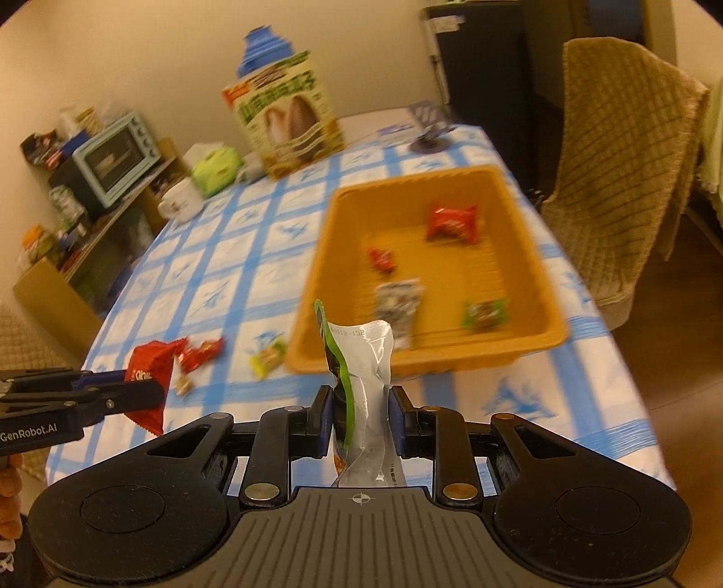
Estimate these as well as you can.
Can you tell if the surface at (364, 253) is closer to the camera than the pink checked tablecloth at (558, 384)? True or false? I can't tell, because I don't see any pink checked tablecloth.
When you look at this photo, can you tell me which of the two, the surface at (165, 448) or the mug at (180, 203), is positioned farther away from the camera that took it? Of the surface at (165, 448) and the mug at (180, 203), the one with the larger depth is the mug at (180, 203).
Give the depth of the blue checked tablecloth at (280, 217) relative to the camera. The z-distance from the camera to the blue checked tablecloth at (280, 217) is 57.0 centimetres.
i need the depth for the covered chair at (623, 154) The camera sees the covered chair at (623, 154) at a depth of 52.3 centimetres.
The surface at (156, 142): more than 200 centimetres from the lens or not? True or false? False.
